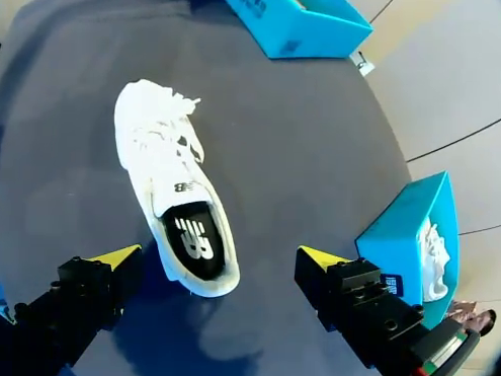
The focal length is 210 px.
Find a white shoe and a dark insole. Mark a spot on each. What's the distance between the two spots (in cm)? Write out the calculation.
White shoe: at (160, 151), depth ≈ 20.6 cm
Dark insole: at (191, 231), depth ≈ 24.5 cm
Offset in the image plane ≈ 9.4 cm
Depth offset = 24.5 - 20.6 = 3.9 cm
Straight-line distance = √(offset in the image plane² + depth offset²) = √(9.4² + 3.9²) = 10.2 cm
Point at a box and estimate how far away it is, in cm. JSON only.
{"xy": [295, 14], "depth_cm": 28.4}
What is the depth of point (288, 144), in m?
0.353
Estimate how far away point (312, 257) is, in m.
0.091
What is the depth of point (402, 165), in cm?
43.7
